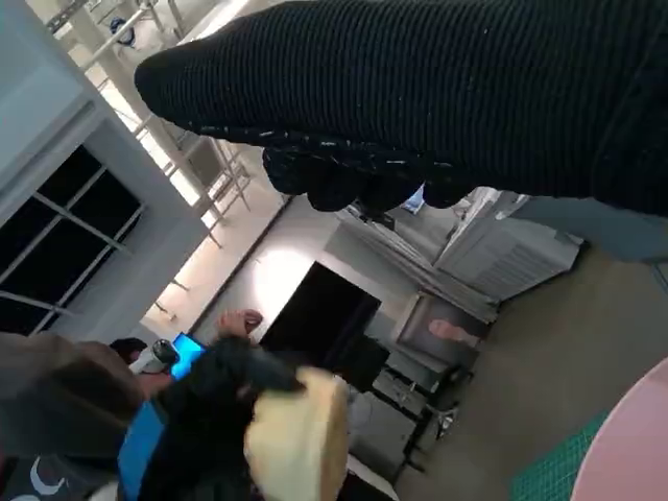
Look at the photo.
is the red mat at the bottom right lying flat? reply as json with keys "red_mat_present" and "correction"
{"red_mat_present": false, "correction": "the mat at the bottom right is green, not red"}

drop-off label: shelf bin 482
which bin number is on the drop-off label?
bin 482

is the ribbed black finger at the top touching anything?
doesn't look like it

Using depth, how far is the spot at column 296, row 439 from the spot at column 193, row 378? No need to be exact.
They're about 6 cm apart.

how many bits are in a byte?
eight

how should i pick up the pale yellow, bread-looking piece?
grip it gently by the sides so it doesn't get squashed or crumble.

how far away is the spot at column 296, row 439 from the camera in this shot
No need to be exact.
18 cm.

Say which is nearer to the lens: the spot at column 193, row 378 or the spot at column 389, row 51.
It's the spot at column 389, row 51.

